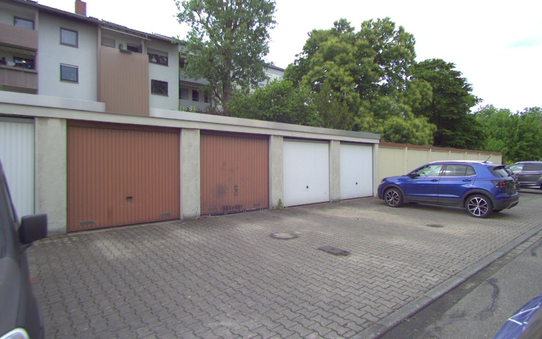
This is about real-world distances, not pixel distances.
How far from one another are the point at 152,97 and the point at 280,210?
22.7 m

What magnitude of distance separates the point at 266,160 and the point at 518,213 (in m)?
7.70

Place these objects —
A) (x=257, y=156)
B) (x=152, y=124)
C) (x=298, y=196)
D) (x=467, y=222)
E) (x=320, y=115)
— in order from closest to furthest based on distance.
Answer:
1. (x=152, y=124)
2. (x=467, y=222)
3. (x=257, y=156)
4. (x=298, y=196)
5. (x=320, y=115)

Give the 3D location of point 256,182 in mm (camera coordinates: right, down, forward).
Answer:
(-466, 368, 9625)

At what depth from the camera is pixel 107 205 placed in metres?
6.90

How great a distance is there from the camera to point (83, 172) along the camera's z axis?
21.6 ft

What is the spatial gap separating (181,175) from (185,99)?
2440 centimetres

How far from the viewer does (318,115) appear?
1995 cm

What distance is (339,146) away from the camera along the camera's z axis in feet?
39.7

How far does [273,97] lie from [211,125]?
936 cm

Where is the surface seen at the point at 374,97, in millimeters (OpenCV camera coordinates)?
(8841, -5987, 27159)

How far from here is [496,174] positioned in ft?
29.4

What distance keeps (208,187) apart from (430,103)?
29.3 m

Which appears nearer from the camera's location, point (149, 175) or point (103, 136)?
point (103, 136)

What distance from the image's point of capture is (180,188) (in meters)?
7.98

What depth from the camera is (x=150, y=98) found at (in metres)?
27.9

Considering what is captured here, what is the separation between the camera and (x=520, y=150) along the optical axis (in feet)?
169

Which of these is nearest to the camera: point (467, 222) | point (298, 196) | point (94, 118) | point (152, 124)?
point (94, 118)

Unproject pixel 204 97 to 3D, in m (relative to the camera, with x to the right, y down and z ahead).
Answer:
(-7.17, -7.43, 33.60)

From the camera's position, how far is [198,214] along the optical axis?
323 inches

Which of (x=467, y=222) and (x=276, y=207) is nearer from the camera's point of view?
(x=467, y=222)

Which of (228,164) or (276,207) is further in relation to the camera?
(276,207)

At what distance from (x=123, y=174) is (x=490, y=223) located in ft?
29.5
